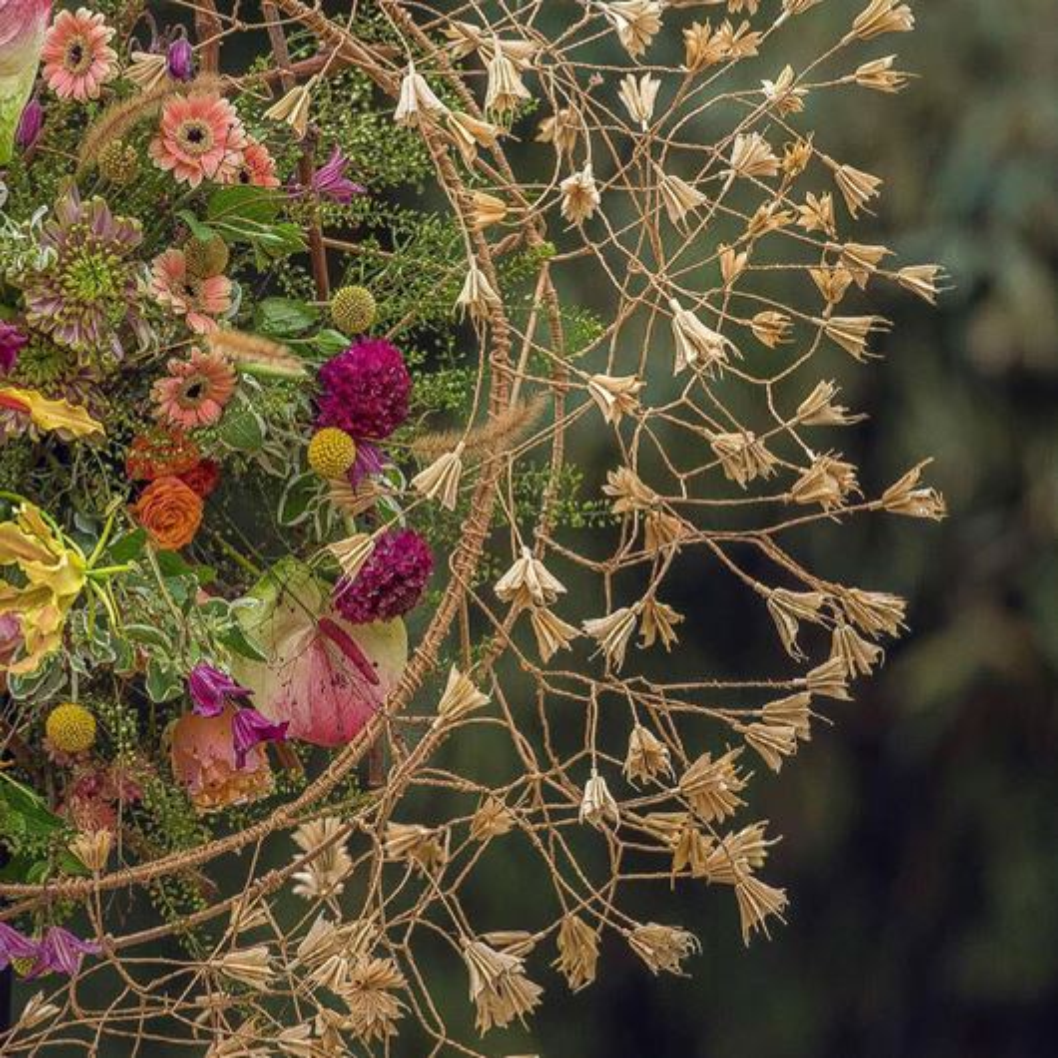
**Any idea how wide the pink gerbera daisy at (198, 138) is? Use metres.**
Approx. 0.05 metres.

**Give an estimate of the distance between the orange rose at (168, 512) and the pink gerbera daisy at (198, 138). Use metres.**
Approx. 0.20 metres.

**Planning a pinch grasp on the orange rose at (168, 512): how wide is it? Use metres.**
Approx. 0.04 metres.

